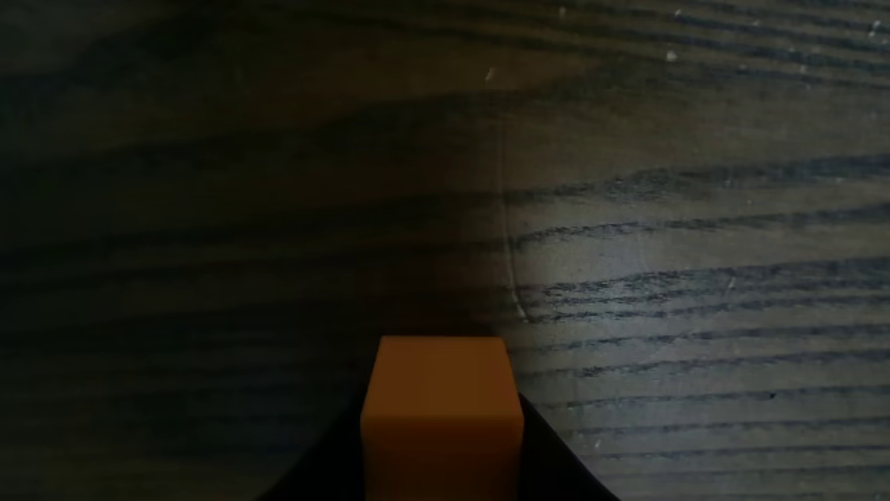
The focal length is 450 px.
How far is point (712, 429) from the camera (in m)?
0.104
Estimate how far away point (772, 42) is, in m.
0.081
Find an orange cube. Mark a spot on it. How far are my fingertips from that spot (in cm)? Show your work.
Where the fingertips would meet: pixel (436, 418), depth: about 9.6 cm
Orange cube: pixel (440, 412), depth: about 7.3 cm
Ahead = object depth - fingertip depth = 7.3 - 9.6 = -2.3 cm
Right of the fingertips: about 0.1 cm
Down from the fingertips: about -1.0 cm
Straight-line distance = sqrt(ahead^2 + right^2 + down^2) = sqrt((-2.3)^2 + 0.1^2 + (-1.0)^2) = 2.5 cm
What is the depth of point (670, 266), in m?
0.093
